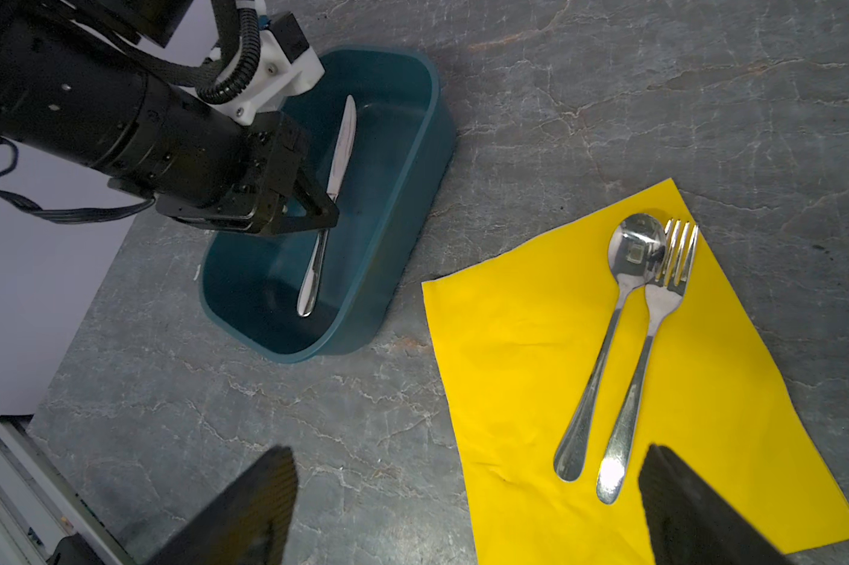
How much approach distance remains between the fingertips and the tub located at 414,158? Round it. About 22 centimetres
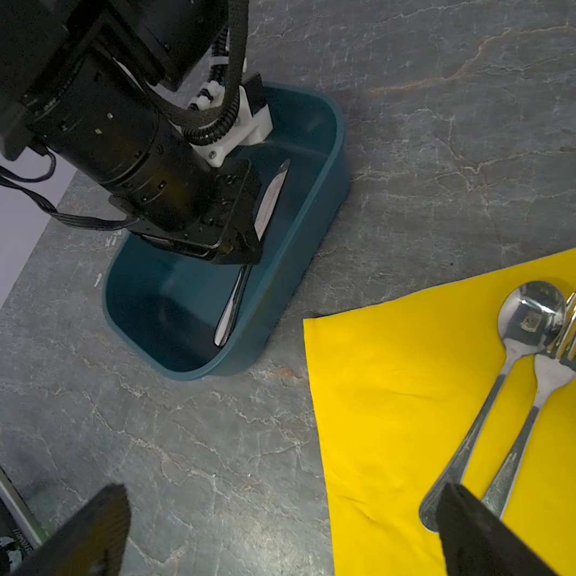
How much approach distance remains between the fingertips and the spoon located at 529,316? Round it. About 13 centimetres
